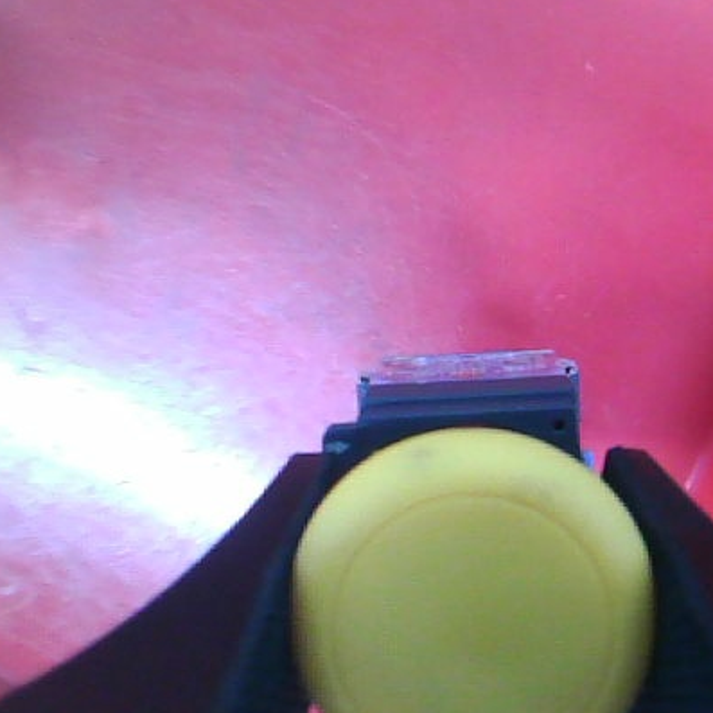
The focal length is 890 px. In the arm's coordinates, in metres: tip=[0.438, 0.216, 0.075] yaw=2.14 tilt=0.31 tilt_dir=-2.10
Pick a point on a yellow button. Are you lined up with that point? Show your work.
Yellow button: at (475, 577)
Spot straight below the gripper: (465, 518)
Offset right in the image ≈ 0.005 m
Offset up in the image ≈ 0.004 m
Image right, in the arm's axes = (cos(yaw), sin(yaw)) = (cos(2.14), sin(2.14)) = (-0.539, 0.842)
Image up, in the arm's axes = (-sin(yaw), cos(yaw)) = (-0.842, -0.539)
Move = offset right * image right + offset up * image up = 0.005 * (-0.539, 0.842) + 0.004 * (-0.842, -0.539) = (-0.006, 0.002) m
Goal = tip + move = (0.438, 0.216) + (-0.006, 0.002) = (0.432, 0.218) m
Length of the move = sqrt((-0.006)^2 + 0.002^2) = 0.006 m
Lined up (within 0.02 m)? 0.006 < 0.02, so yes
